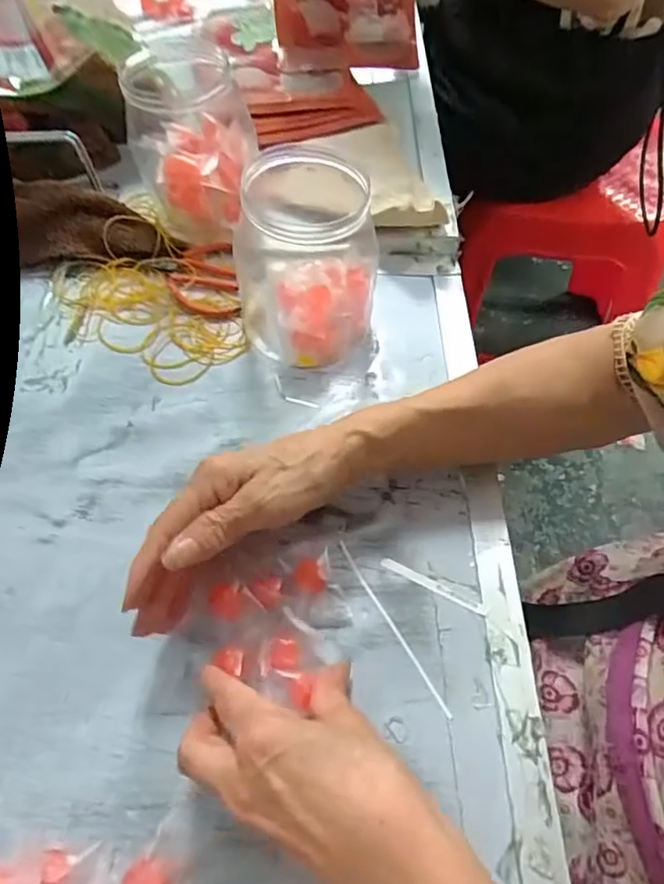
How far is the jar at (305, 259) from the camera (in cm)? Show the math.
Edge pixels: (301, 146), (301, 369)
Actual size ≈ 16.0 cm
Apparent size = 369 - 146 = 223 px
Focal length ≈ 580 px
Depth = focal length × actual size / apparent size = 580 × 16.0 / 223 = 41.6 cm
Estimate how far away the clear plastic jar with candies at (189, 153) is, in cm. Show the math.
Edge pixels: (154, 40), (231, 241)
Actual size ≈ 17.4 cm
Apparent size = √((231 - 154)² + (241 - 40)²) = 215 px
Depth = focal length × actual size / apparent size = 580 × 17.4 / 215 = 46.9 cm
